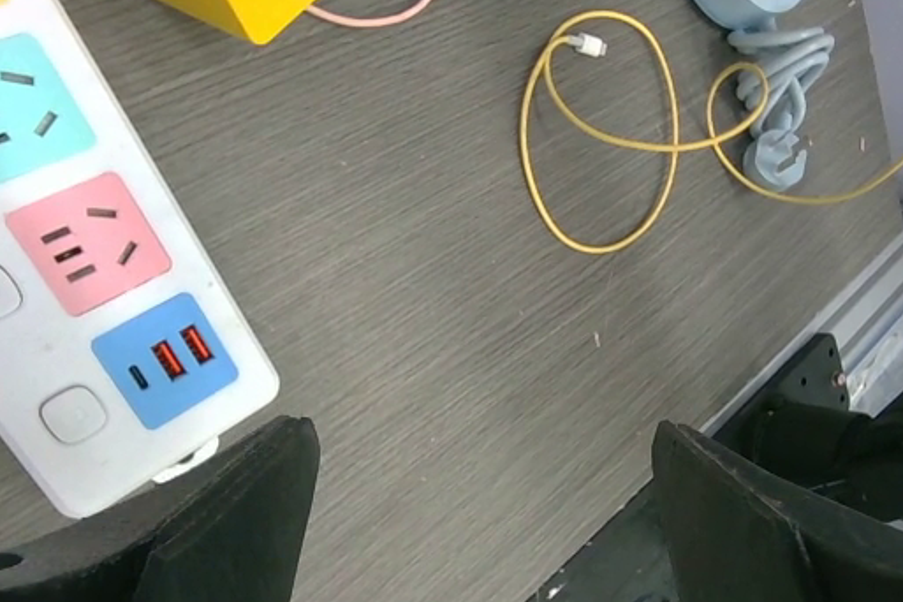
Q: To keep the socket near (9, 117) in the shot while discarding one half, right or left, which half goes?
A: Right
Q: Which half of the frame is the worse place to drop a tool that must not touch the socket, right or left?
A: Left
